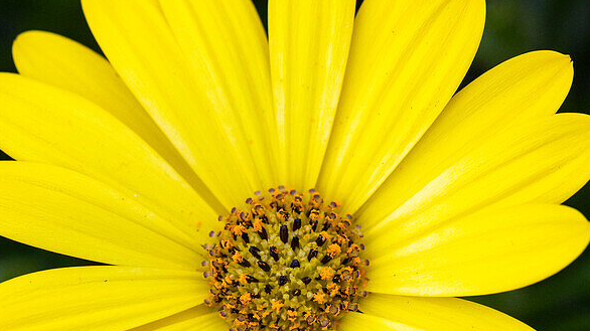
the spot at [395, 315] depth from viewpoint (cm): 14.6
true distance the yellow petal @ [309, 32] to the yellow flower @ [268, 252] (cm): 2.2
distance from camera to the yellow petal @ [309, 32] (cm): 14.5
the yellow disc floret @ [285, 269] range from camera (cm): 15.5
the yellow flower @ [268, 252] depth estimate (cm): 15.5
